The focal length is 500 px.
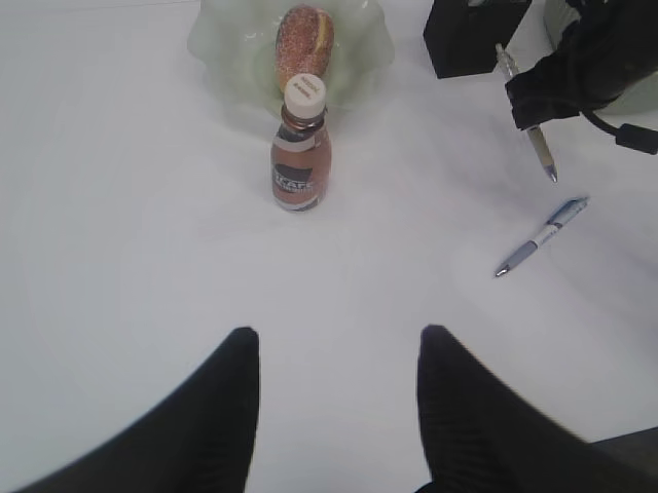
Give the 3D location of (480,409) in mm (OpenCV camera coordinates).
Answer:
(24, 29, 82)

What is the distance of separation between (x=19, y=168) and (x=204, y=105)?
198mm

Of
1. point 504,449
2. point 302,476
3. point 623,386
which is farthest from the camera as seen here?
point 623,386

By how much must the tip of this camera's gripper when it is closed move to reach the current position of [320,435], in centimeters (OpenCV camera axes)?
(-1.0, 15.0, 32.6)

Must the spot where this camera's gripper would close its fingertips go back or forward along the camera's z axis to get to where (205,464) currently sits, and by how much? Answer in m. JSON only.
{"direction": "back", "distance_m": 0.045}

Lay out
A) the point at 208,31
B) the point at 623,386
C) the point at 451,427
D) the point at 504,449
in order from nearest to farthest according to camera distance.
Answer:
the point at 504,449 → the point at 451,427 → the point at 623,386 → the point at 208,31

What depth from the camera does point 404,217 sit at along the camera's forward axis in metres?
0.535

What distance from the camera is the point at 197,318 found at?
47.6 cm

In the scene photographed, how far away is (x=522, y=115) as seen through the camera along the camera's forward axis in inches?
17.52

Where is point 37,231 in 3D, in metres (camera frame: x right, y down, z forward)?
(-0.283, 0.002, 0.496)

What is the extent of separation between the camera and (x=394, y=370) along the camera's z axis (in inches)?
18.62

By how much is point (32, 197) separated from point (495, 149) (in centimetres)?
49.3

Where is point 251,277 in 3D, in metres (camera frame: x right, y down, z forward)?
(-0.077, 0.048, 0.496)

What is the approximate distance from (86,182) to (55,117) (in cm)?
8.9

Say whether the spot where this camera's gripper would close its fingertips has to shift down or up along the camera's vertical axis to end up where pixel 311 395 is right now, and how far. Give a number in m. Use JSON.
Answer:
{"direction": "down", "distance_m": 0.119}

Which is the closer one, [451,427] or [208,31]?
[451,427]

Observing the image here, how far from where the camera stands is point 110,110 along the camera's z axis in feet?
1.819

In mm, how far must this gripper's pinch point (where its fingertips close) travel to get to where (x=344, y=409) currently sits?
360

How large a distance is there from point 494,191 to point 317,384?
28.2 centimetres

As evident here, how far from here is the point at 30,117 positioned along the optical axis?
1.782 feet

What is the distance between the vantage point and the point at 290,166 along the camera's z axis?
1.478 ft

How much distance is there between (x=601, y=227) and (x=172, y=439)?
57.3cm

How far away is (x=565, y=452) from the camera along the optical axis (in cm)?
7.0

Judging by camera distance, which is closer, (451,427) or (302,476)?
(451,427)

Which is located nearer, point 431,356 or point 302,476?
point 431,356

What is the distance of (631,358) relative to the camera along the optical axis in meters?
0.497

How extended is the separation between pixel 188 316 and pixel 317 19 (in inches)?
13.43
